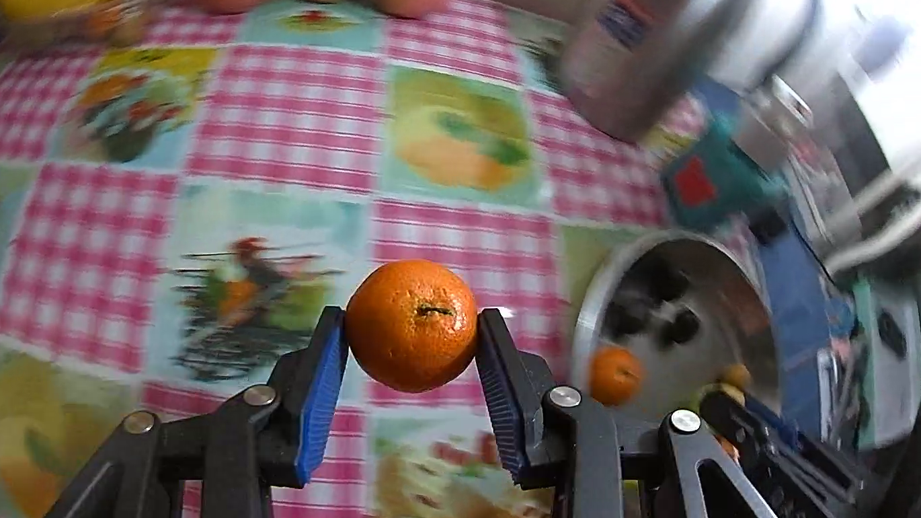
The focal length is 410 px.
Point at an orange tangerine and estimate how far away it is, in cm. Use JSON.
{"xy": [411, 324], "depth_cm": 10.8}
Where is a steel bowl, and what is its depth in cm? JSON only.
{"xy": [600, 307], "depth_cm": 21.5}
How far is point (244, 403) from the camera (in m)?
0.071
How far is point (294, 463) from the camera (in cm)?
6.1
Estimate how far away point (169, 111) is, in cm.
25.0
